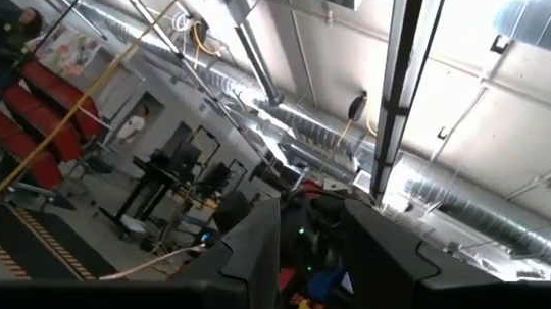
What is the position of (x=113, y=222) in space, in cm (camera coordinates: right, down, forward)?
(-211.4, 89.5, 434.0)

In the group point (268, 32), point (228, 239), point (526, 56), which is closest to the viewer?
point (228, 239)

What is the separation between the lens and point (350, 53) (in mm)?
3351

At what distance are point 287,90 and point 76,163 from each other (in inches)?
110.86

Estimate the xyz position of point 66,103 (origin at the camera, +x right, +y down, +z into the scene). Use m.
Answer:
(-2.095, -0.512, 3.347)

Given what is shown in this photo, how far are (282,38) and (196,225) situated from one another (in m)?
3.24

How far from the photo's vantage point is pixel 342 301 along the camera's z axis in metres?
0.62

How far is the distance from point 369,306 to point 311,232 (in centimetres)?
36.3

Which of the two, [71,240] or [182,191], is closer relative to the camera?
[71,240]

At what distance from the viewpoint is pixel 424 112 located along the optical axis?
340.2 centimetres

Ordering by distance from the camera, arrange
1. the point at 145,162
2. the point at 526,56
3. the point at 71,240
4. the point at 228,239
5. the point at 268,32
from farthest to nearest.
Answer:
the point at 145,162 → the point at 268,32 → the point at 71,240 → the point at 526,56 → the point at 228,239

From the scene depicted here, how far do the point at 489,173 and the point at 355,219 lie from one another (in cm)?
431.7

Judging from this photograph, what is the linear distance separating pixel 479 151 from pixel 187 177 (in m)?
3.67

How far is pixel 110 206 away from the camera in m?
4.58

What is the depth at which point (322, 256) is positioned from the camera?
18.08 inches

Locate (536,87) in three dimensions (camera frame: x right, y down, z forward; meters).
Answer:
(1.967, -0.508, 2.424)

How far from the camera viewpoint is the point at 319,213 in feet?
1.55

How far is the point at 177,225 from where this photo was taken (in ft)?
16.50

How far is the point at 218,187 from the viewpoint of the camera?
17.243 ft

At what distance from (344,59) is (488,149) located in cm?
175.0

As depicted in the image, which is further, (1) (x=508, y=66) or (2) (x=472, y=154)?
(2) (x=472, y=154)

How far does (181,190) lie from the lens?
480.3cm

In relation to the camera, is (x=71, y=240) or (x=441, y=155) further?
(x=441, y=155)
